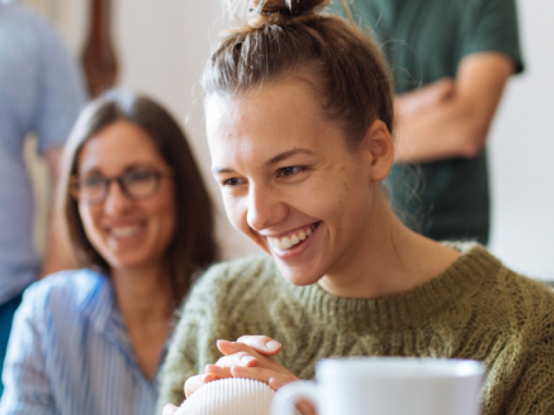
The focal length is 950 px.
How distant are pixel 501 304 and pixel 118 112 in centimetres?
101

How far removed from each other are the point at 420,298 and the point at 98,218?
836mm

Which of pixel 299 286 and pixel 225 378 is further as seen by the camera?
pixel 299 286

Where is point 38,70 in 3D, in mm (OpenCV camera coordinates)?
(-657, -378, 2642)

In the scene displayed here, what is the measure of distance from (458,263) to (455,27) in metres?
1.11

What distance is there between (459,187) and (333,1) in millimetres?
728

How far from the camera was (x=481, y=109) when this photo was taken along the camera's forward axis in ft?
7.12

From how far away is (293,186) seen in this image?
3.89ft

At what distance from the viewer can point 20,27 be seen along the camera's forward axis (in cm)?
266

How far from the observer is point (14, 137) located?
262 centimetres

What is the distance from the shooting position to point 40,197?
3.54 meters

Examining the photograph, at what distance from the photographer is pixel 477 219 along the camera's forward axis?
7.26ft

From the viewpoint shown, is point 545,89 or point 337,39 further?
point 545,89

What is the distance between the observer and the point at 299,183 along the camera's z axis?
1.19 meters

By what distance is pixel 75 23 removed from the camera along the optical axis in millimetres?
3718

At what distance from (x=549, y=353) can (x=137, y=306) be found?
966 millimetres

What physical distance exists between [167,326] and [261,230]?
72 centimetres

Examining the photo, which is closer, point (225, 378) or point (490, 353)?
point (225, 378)

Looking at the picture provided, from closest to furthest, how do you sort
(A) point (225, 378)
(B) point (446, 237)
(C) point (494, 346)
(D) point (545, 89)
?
(A) point (225, 378), (C) point (494, 346), (B) point (446, 237), (D) point (545, 89)

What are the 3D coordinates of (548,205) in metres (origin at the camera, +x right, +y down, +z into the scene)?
(0.93, -0.01, 3.24)

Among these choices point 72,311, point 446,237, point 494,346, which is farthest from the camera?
point 446,237

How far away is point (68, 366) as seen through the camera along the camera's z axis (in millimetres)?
1805

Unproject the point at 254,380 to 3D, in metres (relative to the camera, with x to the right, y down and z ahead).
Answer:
(-0.02, 0.14, 0.79)
